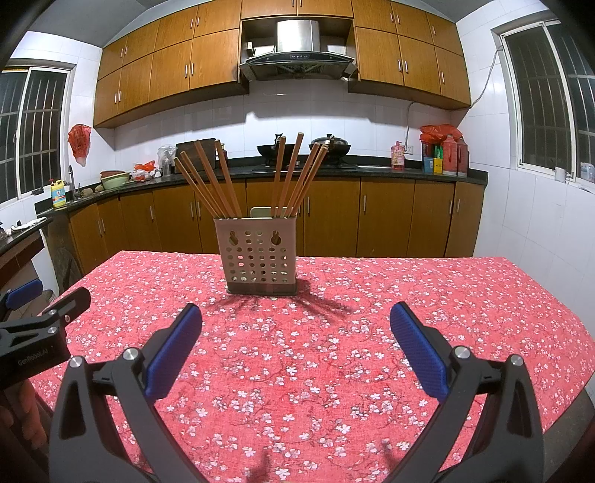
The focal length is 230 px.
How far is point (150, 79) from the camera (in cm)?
126.2
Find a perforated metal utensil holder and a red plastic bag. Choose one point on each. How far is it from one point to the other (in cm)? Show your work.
Perforated metal utensil holder: pixel (257, 249), depth ≈ 36.2 cm
Red plastic bag: pixel (432, 135), depth ≈ 161.3 cm
Offset across the image ≈ 160.5 cm
Depth offset = 161.3 - 36.2 = 125.1 cm
Distance = √(offset across the image² + depth offset²) = √(160.5² + 125.1²) = 203.5 cm
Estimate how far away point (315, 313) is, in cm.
34.6
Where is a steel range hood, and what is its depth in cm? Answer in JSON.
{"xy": [296, 57], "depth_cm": 121.8}
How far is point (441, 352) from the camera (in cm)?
6.5
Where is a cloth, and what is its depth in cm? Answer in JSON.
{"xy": [300, 388], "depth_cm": 21.8}
